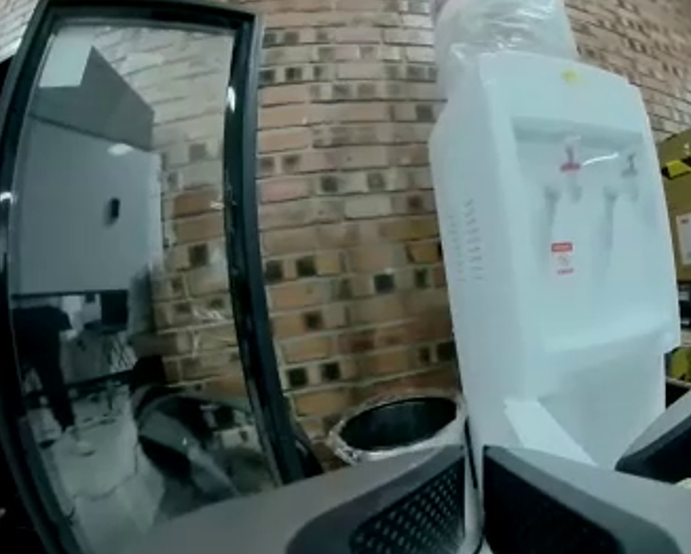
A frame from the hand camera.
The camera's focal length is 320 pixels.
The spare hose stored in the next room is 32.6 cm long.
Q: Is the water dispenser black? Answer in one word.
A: No
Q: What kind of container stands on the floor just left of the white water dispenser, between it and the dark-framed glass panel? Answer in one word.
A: Bin
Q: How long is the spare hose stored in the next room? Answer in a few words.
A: 32.6 cm
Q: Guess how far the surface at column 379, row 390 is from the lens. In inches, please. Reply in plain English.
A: The surface at column 379, row 390 sits about 28.5 inches away.
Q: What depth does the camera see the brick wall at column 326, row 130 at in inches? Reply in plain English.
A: About 29.9 inches from the camera.
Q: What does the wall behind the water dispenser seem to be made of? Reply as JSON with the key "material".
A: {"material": "brick"}
